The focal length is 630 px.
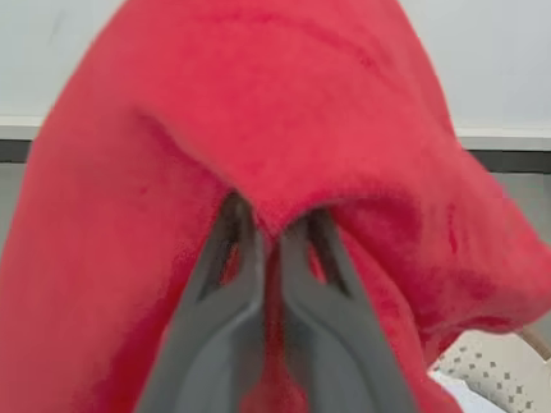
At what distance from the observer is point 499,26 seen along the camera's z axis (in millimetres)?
659

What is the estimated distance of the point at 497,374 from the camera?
52.7 cm

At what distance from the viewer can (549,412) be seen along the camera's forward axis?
19.13 inches

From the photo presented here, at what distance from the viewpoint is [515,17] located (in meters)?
0.652

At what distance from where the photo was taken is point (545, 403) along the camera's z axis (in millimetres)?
487
